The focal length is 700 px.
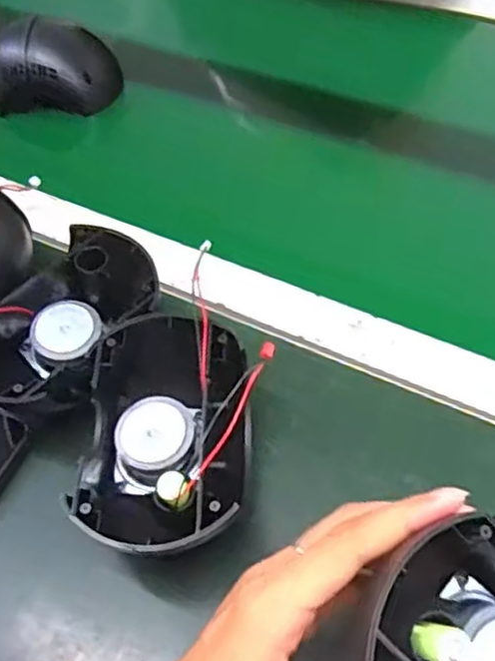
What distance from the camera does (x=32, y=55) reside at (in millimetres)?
625

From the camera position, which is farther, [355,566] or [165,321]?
[165,321]

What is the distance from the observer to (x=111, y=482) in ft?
1.330

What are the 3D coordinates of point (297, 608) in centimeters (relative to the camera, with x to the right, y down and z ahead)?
(1.9, 10.5, 26.6)

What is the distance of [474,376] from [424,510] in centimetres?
21.2

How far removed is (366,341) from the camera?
0.469 metres

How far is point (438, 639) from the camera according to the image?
25.1 cm

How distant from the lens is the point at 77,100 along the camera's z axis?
2.131 ft

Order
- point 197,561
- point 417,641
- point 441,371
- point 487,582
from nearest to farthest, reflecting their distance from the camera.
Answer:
point 417,641 → point 487,582 → point 197,561 → point 441,371

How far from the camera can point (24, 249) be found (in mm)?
499

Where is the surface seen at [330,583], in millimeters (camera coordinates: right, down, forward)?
(32, 96, 267)

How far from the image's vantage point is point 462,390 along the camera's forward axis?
0.450 metres

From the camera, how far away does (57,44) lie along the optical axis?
644mm

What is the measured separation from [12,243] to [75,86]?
0.740 feet

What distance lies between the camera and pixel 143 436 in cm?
38.8

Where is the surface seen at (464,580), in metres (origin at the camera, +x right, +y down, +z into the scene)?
(0.096, 0.110, 0.308)

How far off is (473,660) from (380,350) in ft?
0.717

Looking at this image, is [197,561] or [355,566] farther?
[197,561]

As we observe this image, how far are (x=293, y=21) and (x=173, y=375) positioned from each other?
2.223 ft

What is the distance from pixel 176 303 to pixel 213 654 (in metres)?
0.224

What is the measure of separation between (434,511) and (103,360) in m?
0.206

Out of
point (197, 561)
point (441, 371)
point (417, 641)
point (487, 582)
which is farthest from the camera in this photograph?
point (441, 371)

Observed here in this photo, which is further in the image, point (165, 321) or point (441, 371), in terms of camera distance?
point (441, 371)
